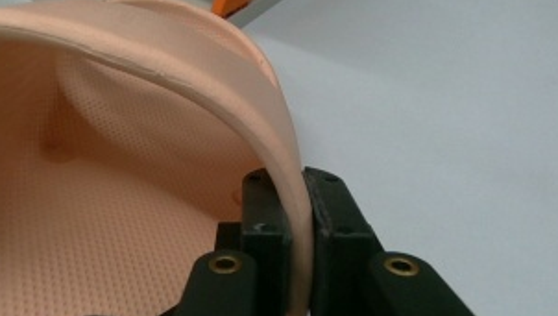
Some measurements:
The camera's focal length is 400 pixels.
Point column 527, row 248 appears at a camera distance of seventeen centimetres.
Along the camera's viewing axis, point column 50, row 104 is thirteen centimetres out.
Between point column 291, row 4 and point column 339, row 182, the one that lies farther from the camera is point column 291, row 4.
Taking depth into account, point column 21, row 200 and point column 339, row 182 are ten centimetres apart.
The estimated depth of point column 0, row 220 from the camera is eleven centimetres.
